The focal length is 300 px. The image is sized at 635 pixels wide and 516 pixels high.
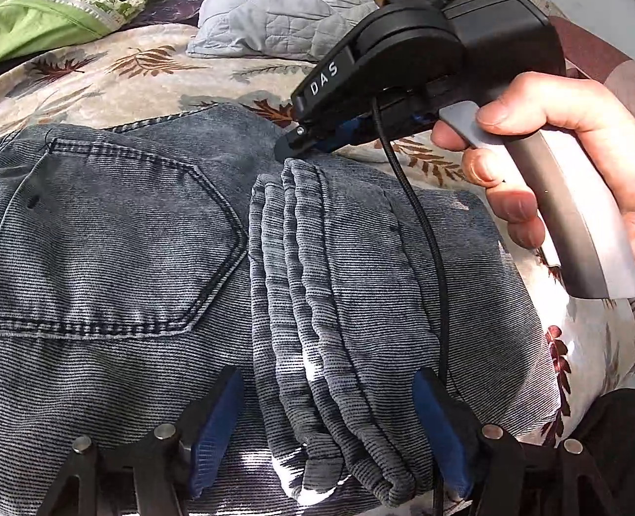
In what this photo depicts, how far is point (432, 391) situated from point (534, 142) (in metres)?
0.106

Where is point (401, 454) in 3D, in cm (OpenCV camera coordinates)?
(3.0, 6.8, 8.7)

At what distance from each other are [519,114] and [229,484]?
0.173m

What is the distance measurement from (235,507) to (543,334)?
0.699ft

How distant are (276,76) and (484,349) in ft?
1.287

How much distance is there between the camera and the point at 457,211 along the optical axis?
20.8cm

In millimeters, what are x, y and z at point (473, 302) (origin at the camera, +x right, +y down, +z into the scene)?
(92, 24, 159)

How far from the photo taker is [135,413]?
0.255ft

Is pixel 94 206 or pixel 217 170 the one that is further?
pixel 217 170

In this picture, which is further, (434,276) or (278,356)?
(434,276)

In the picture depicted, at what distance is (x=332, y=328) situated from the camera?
0.400ft

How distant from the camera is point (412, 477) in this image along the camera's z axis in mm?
79

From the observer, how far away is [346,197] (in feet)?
0.536

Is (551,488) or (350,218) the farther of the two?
(350,218)

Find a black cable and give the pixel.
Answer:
(441, 291)

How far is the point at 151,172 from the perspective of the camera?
0.466ft

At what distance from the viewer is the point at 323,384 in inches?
4.14

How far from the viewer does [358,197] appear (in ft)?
0.552
